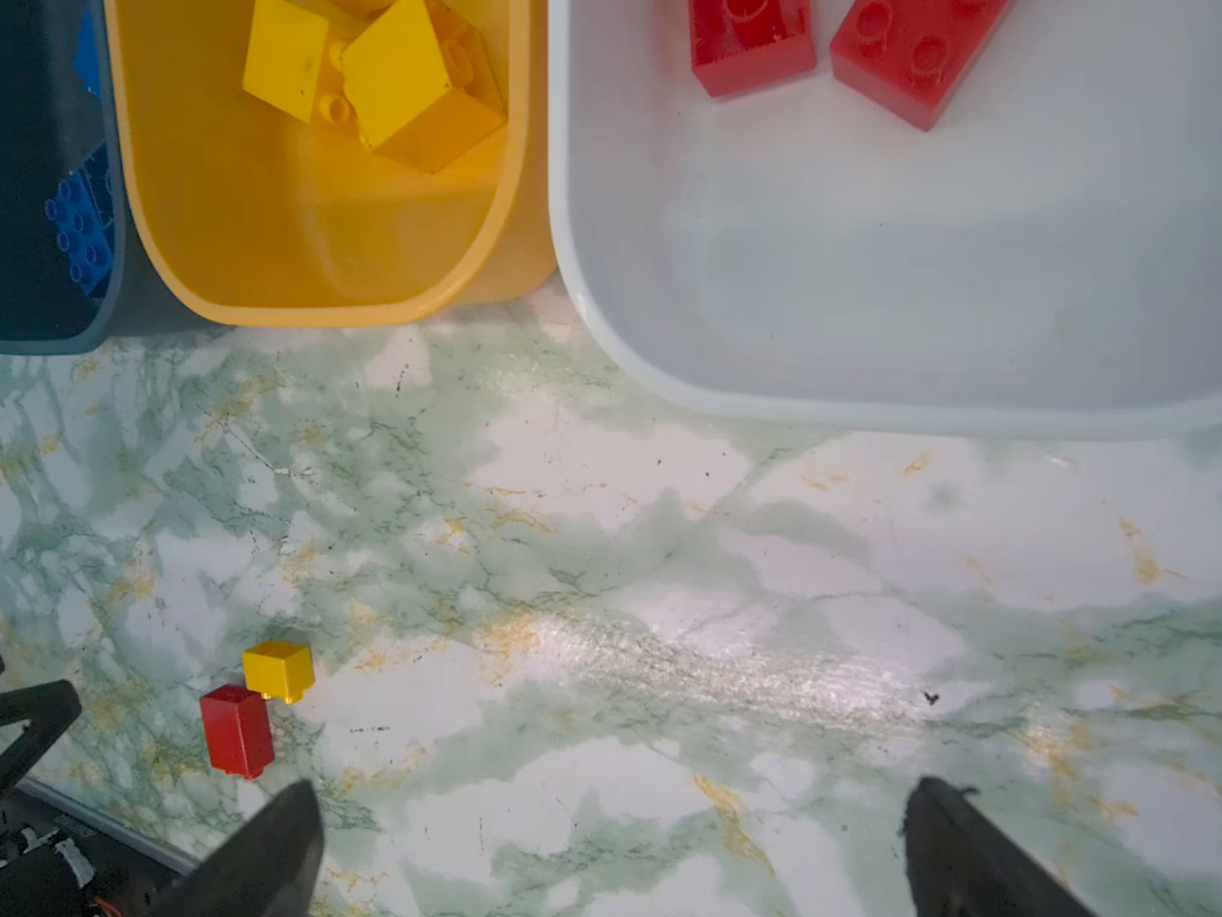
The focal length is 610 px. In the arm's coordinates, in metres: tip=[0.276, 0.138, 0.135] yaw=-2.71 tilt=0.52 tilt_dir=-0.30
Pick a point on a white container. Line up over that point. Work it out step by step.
White container: at (1143, 240)
Going straight down, the gripper lands at: (746, 579)
Gap right in the picture ≈ 0.098 m
Gap up in the picture ≈ 0.096 m
Picture right, in the arm's axes = (cos(yaw), sin(yaw)) = (cos(-2.71), sin(-2.71)) = (-0.908, -0.418)
Picture up, in the arm's axes = (-sin(yaw), cos(yaw)) = (0.418, -0.908)
Move = gap right × picture right + gap up × picture up = 0.098 × (-0.908, -0.418) + 0.096 × (0.418, -0.908) = (-0.049, -0.128) m
Target = tip + move = (0.276, 0.138) + (-0.049, -0.128) = (0.227, 0.010) m
Distance to move = √((-0.049)² + (-0.128)²) = 0.137 m
Lined up before the move (within 0.02 m)? 0.137 ≥ 0.02, so no
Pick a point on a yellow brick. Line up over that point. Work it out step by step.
Yellow brick: at (420, 85)
Going straight down, the gripper lands at: (746, 579)
Gap right in the picture ≈ -0.099 m
Gap up in the picture ≈ 0.153 m
Picture right, in the arm's axes = (cos(yaw), sin(yaw)) = (cos(-2.71), sin(-2.71)) = (-0.908, -0.418)
Picture up, in the arm's axes = (-sin(yaw), cos(yaw)) = (0.418, -0.908)
Move = gap right × picture right + gap up × picture up = -0.099 × (-0.908, -0.418) + 0.153 × (0.418, -0.908) = (0.154, -0.098) m
Target = tip + move = (0.276, 0.138) + (0.154, -0.098) = (0.430, 0.040) m
Distance to move = √(0.154² + (-0.098)²) = 0.183 m
Lined up before the move (within 0.02 m)? 0.183 ≥ 0.02, so no
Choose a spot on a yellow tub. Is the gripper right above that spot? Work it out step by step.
Yellow tub: at (294, 231)
Going straight down, the gripper lands at: (746, 579)
Gap right in the picture ≈ -0.191 m
Gap up in the picture ≈ 0.125 m
Picture right, in the arm's axes = (cos(yaw), sin(yaw)) = (cos(-2.71), sin(-2.71)) = (-0.908, -0.418)
Picture up, in the arm's axes = (-sin(yaw), cos(yaw)) = (0.418, -0.908)
Move = gap right × picture right + gap up × picture up = -0.191 × (-0.908, -0.418) + 0.125 × (0.418, -0.908) = (0.226, -0.034) m
Target = tip + move = (0.276, 0.138) + (0.226, -0.034) = (0.502, 0.104) m
Distance to move = √(0.226² + (-0.034)²) = 0.229 m
Lined up (within 0.02 m)? 0.229 ≥ 0.02, so no
